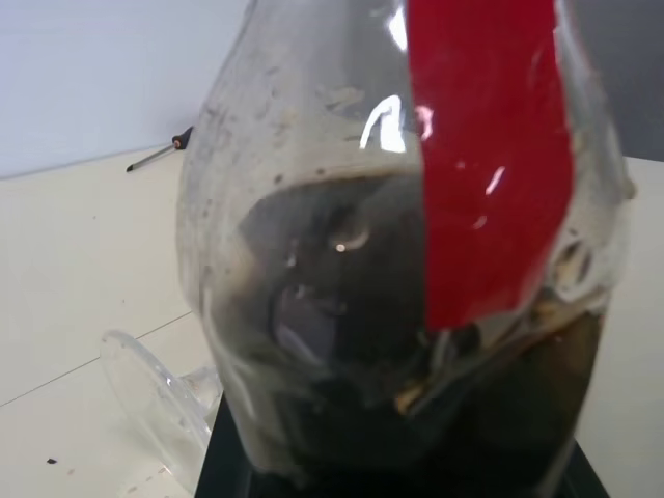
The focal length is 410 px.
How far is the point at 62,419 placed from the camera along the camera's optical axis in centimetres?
17.6

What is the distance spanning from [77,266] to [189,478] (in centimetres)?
20.1

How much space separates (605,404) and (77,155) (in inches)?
22.91

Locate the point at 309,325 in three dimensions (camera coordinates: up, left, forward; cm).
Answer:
(-1.9, 0.6, 10.4)

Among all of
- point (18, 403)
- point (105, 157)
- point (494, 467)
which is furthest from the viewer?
point (105, 157)

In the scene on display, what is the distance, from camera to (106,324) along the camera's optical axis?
0.234 meters

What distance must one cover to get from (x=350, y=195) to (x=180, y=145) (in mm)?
456

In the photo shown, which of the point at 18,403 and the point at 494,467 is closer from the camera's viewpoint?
the point at 494,467

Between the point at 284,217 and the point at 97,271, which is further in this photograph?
the point at 97,271

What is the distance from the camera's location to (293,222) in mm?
161

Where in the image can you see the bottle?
(404,259)

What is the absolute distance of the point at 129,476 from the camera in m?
0.154

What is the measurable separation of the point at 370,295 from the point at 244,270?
0.153ft

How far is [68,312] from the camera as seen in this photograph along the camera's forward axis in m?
0.243

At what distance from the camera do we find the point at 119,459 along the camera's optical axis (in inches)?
6.33

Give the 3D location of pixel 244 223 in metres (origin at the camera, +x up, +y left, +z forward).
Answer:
(0.012, 0.036, 0.170)

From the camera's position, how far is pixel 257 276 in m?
0.138

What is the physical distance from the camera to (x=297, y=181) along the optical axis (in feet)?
0.628
